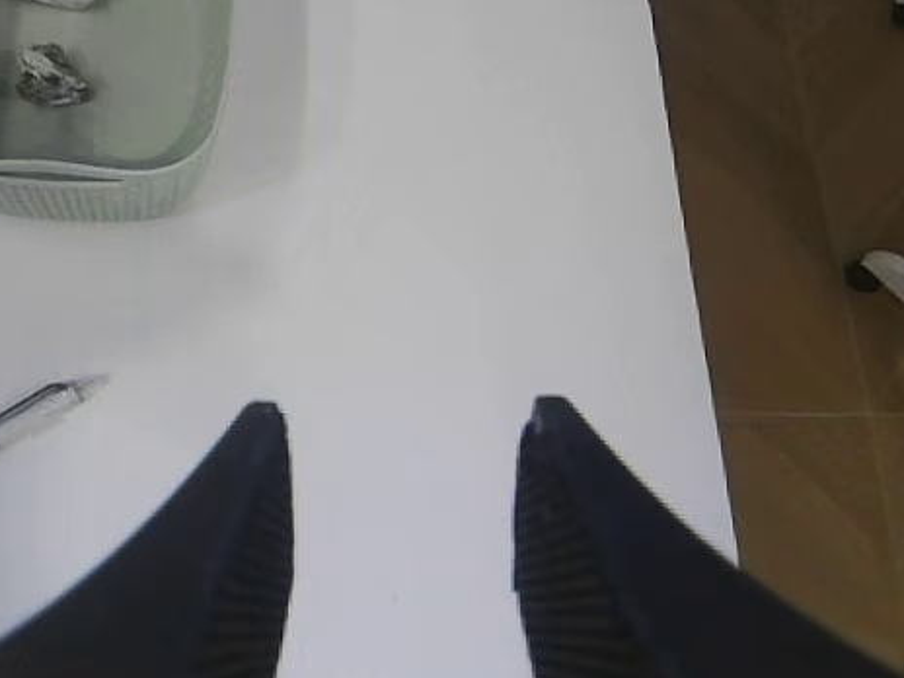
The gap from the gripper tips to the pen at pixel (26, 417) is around 393 millimeters.
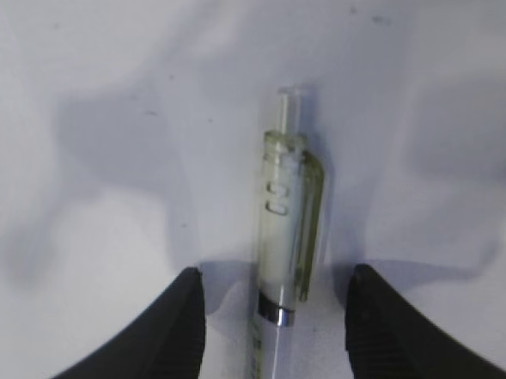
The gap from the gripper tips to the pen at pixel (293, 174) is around 35 millimeters.
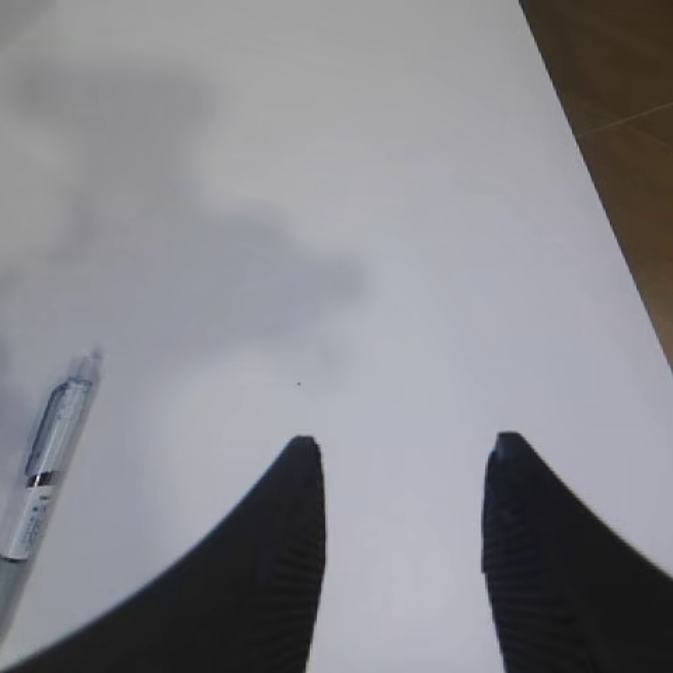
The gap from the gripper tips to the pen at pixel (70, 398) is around 258 millimeters.
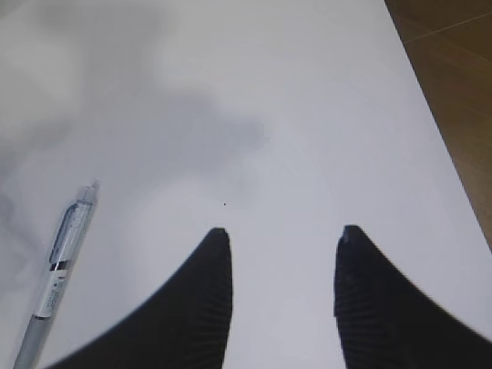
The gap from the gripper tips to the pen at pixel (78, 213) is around 257 millimeters.
